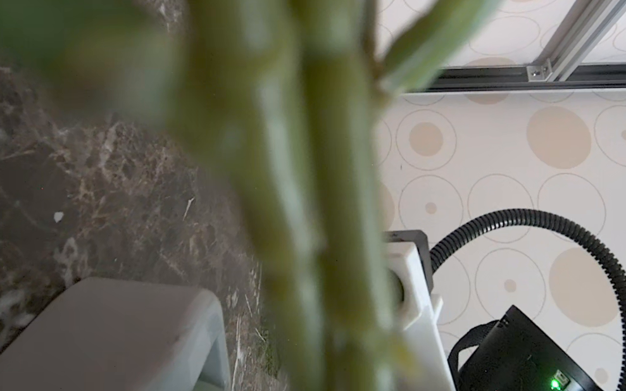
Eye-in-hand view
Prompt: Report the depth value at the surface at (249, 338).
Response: 14.9 inches

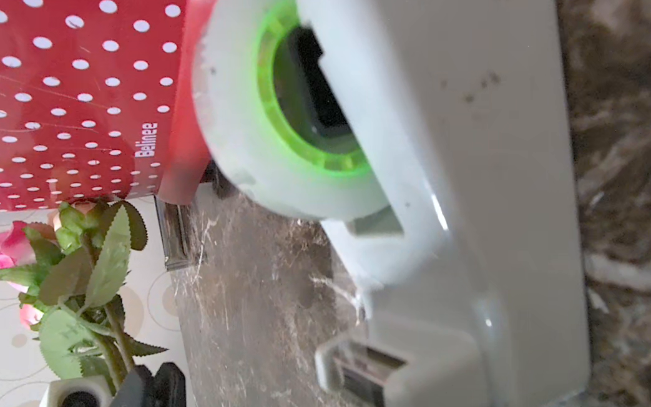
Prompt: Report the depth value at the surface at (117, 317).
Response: 10.7 inches

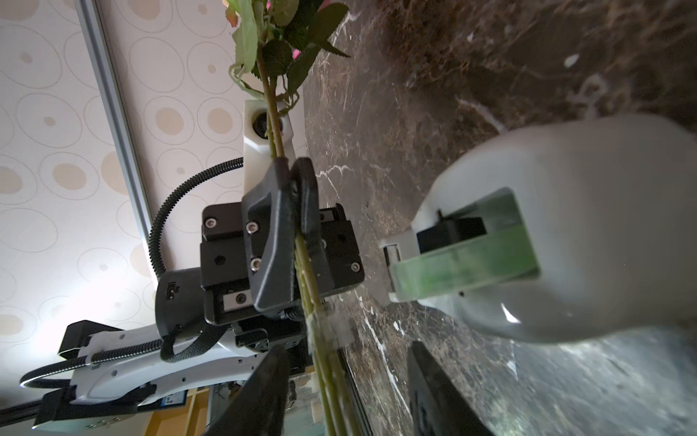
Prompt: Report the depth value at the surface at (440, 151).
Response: 6.2 inches

